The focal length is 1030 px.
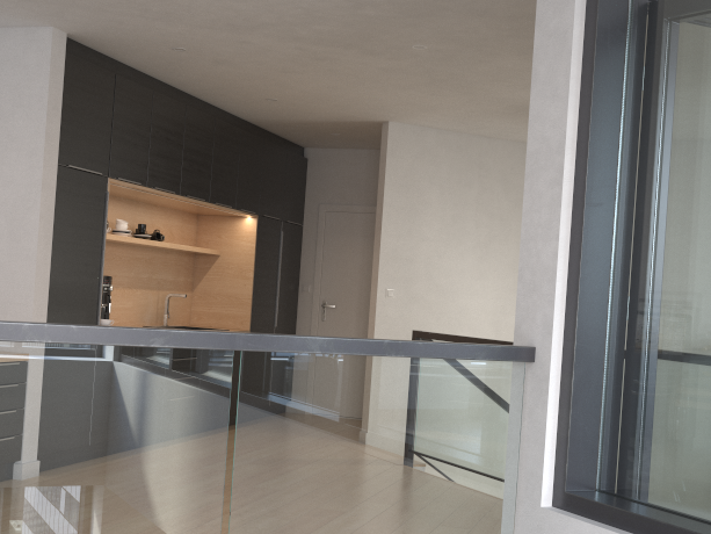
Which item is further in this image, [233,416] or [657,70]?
[233,416]

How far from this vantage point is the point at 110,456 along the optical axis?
2.70m

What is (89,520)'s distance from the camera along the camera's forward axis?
2.68m

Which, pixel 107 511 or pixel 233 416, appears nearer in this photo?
pixel 107 511

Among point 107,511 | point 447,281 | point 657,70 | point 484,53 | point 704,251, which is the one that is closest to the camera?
point 107,511

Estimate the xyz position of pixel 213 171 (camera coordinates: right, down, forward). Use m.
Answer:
(-1.15, -0.78, 8.39)

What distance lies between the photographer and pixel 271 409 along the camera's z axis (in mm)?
2917

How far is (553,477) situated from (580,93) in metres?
1.22

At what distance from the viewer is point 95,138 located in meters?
6.65

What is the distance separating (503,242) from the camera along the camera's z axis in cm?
918

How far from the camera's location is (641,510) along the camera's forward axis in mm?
2995

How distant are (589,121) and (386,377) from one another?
1028mm

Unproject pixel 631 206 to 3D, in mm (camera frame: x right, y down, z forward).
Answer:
(863, -190, 3234)

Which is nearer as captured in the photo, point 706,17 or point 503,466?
point 706,17

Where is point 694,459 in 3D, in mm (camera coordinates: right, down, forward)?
(963, 547, 2929)

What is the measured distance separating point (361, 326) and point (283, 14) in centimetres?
514

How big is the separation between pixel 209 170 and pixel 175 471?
5.72 m

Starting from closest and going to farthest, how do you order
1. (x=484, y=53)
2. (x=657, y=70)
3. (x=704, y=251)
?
(x=704, y=251), (x=657, y=70), (x=484, y=53)

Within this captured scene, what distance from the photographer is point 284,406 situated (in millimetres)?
2937

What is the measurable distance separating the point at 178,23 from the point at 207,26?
0.54ft

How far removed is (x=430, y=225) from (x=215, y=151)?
1.93 metres

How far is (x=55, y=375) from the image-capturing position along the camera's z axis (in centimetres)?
263

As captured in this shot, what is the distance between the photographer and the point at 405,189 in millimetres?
8693
